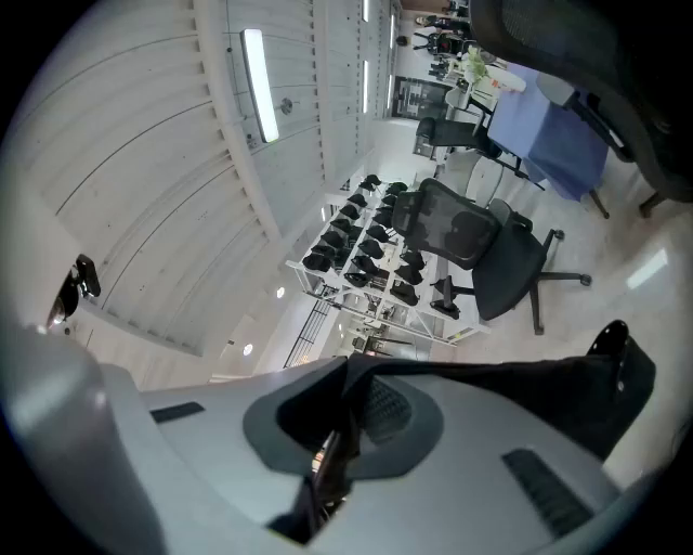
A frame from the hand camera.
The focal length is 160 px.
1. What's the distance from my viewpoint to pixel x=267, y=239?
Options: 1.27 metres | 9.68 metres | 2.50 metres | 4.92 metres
2.50 metres
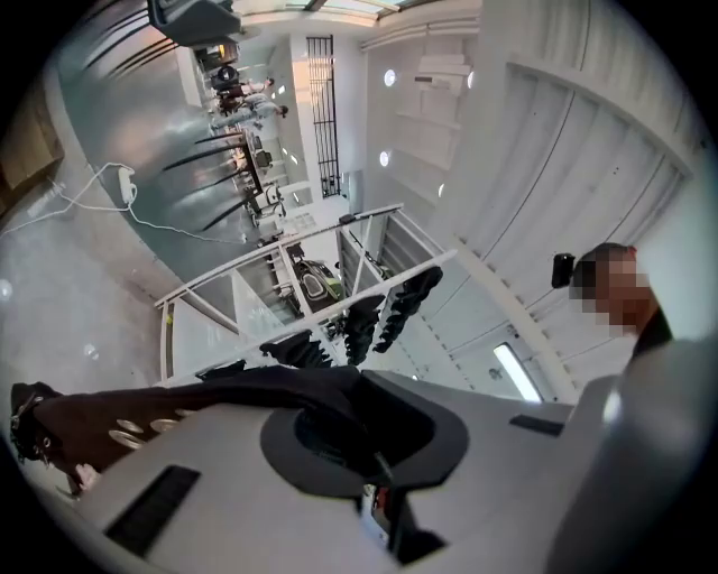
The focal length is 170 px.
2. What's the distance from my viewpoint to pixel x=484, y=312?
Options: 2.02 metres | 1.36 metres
2.02 metres
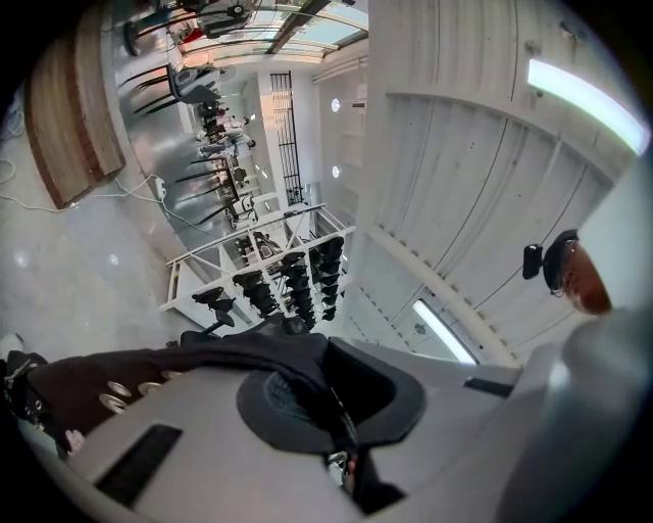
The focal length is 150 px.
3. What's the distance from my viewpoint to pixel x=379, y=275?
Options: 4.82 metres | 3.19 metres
3.19 metres
